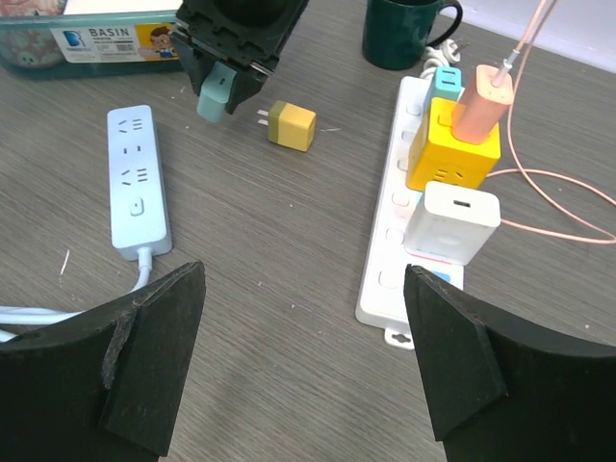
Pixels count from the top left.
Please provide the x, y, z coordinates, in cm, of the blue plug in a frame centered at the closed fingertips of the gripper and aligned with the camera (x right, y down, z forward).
13.5, -16.3, 21.4
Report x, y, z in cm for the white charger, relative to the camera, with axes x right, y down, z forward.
10.1, -0.6, 26.4
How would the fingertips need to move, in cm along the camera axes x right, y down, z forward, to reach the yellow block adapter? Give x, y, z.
11.6, -8.0, 14.8
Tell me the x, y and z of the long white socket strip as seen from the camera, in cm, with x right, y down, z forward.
7.0, 0.9, 31.4
